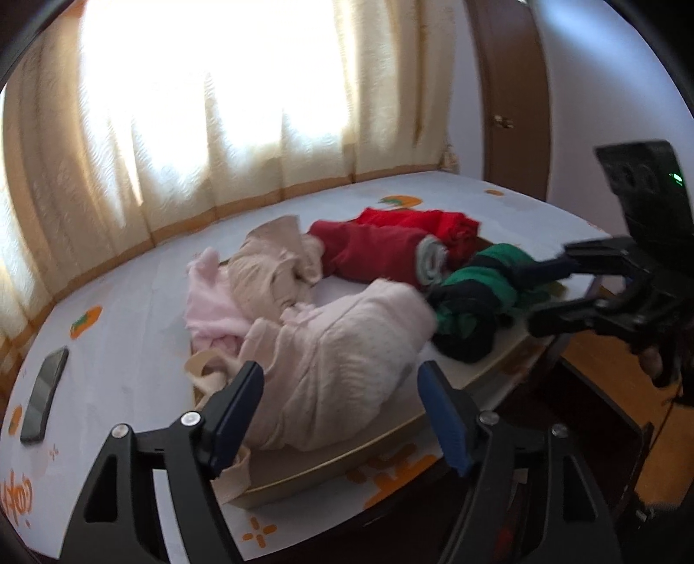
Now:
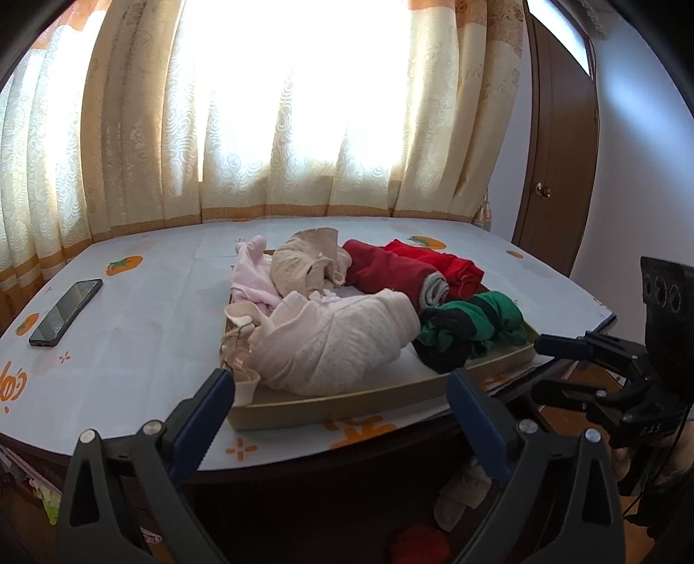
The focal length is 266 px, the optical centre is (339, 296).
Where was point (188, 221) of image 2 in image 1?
[141, 248]
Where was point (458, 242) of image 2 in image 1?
[431, 194]
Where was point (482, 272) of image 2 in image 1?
[476, 223]
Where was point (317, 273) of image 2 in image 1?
[284, 279]
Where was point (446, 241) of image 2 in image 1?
[419, 196]
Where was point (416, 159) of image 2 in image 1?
[366, 116]
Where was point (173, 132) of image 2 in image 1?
[98, 163]
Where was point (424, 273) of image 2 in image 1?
[414, 241]
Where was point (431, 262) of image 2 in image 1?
[417, 224]
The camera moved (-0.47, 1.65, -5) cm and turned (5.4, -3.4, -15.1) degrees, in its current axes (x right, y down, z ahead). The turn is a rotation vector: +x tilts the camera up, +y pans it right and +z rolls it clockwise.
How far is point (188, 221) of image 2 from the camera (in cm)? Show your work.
Match in image 1: (141, 248)
Lens distortion: too large to triangulate
Depth ≈ 48.4 cm
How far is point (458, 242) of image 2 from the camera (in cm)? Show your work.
Match in image 1: (431, 194)
Lens distortion: too large to triangulate
Depth ≈ 50.4 cm
